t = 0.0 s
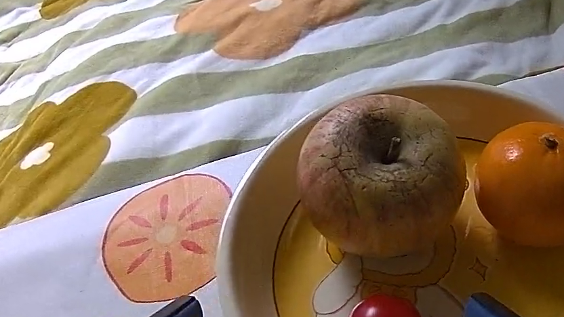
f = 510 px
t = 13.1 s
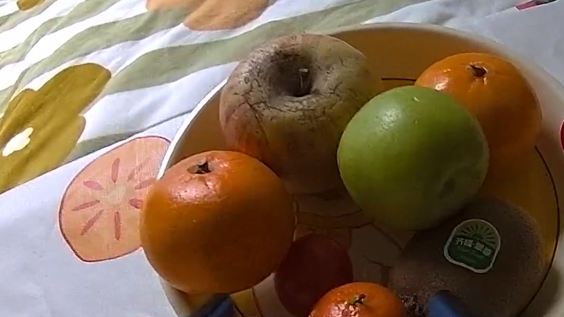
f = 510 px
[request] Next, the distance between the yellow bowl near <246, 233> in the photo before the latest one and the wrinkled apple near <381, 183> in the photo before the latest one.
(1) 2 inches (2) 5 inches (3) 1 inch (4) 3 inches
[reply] 4
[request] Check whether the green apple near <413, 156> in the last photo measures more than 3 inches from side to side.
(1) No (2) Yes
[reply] 1
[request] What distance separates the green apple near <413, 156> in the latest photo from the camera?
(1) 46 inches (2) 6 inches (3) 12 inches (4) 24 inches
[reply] 2
